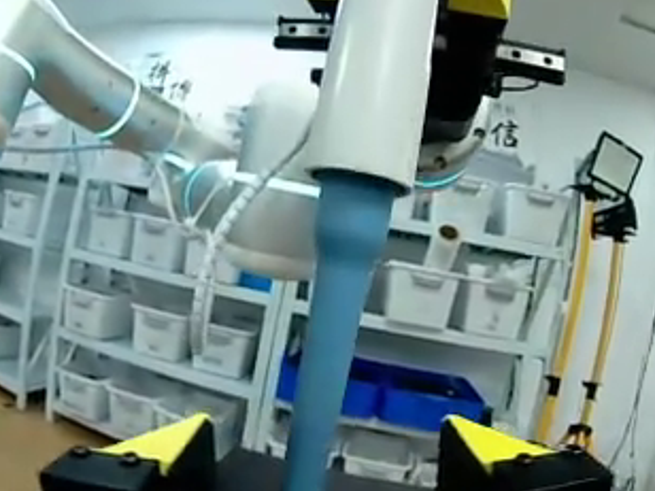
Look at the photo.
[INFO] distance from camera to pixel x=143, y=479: 7.4 cm
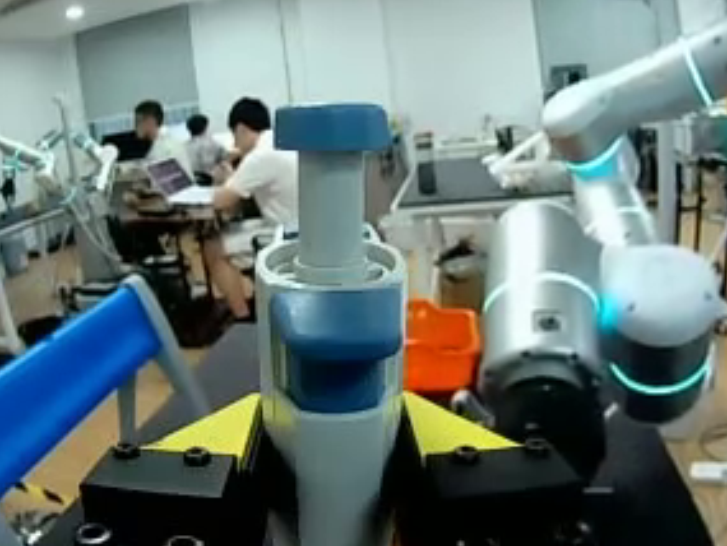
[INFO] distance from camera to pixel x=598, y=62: 495.2 cm
